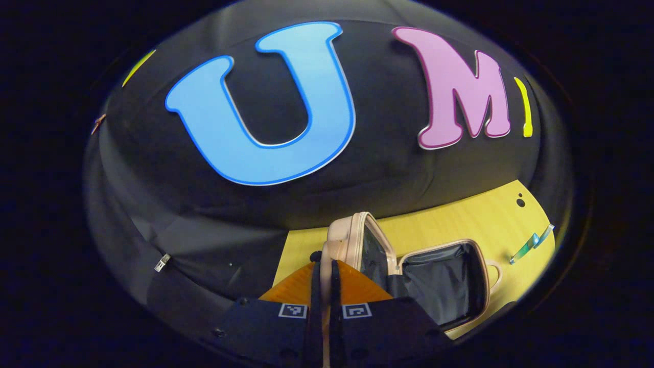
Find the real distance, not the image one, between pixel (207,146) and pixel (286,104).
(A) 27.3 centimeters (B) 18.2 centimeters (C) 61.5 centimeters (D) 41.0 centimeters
(B) 18.2 centimeters

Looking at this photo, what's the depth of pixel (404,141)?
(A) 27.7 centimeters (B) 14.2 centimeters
(A) 27.7 centimeters

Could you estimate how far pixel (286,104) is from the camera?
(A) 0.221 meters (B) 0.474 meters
(A) 0.221 meters

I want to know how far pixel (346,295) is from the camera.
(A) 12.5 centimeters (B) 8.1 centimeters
(B) 8.1 centimeters

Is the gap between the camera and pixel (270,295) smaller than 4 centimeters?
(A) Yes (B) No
(B) No

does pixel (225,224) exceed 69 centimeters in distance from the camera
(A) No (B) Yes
(A) No

